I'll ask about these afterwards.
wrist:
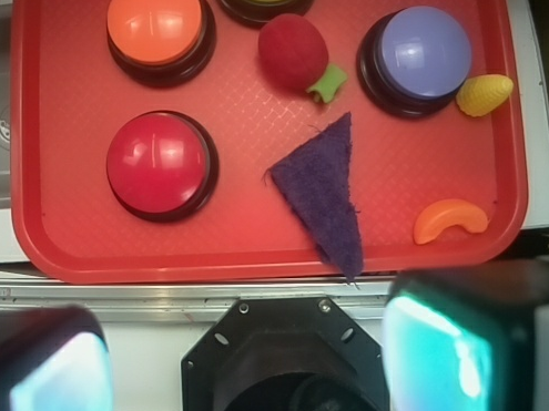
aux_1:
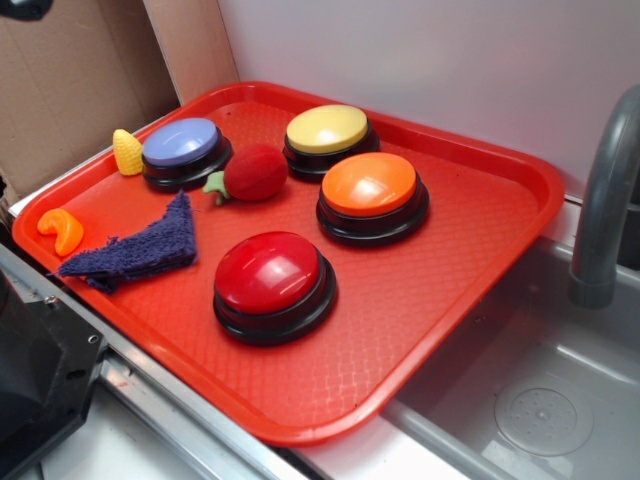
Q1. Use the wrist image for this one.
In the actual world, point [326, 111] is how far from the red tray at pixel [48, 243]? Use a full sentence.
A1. Point [326, 111] and the red tray at pixel [48, 243] are 24.6 centimetres apart.

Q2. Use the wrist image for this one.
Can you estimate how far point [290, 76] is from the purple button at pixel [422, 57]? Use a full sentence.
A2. A string stretched from the purple button at pixel [422, 57] to point [290, 76] would measure 9.8 centimetres.

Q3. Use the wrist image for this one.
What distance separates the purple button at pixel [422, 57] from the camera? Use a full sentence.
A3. By my estimate, the purple button at pixel [422, 57] is 26.7 centimetres from the camera.

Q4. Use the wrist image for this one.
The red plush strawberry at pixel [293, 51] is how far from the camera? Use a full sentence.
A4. In camera coordinates, the red plush strawberry at pixel [293, 51] has a depth of 25.8 centimetres.

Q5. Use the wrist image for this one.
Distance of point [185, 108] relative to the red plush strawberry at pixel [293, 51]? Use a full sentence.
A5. A string stretched from the red plush strawberry at pixel [293, 51] to point [185, 108] would measure 9.5 centimetres.

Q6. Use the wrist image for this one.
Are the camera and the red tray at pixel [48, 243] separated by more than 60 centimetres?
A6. No

